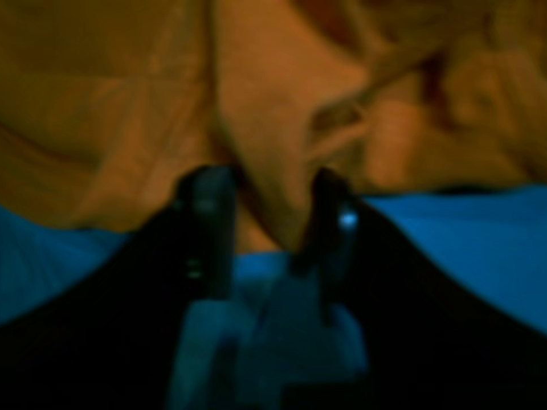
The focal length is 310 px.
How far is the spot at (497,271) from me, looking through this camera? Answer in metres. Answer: 0.093 m
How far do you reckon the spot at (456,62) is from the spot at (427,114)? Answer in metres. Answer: 0.017 m
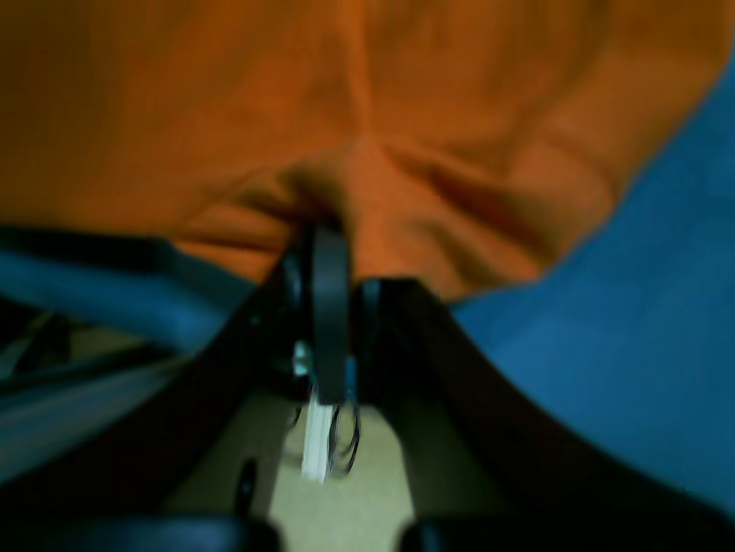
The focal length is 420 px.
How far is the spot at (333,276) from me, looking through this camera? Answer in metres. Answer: 0.094 m
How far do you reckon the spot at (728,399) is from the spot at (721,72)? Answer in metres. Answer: 0.105 m
